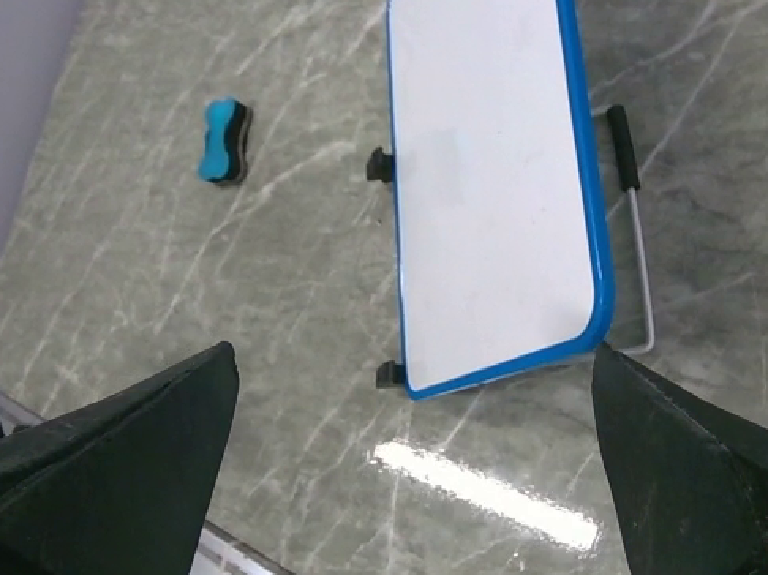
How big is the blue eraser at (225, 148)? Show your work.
True size ≈ 7.4 cm
Opposite edges: (220, 184), (232, 98)
Apparent size = √((232 − 220)² + (184 − 98)²) = 87 px
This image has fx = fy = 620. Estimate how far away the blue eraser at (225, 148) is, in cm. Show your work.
Depth = focal length × true size ÷ apparent size = 620 × 7.4 ÷ 87 = 52.7 cm
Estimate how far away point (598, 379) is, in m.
0.144
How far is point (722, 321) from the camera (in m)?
0.327
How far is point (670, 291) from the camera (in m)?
0.343
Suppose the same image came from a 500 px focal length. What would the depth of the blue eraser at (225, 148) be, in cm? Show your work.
Depth = focal length × true size ÷ apparent size = 500 × 7.4 ÷ 87 = 42.5 cm
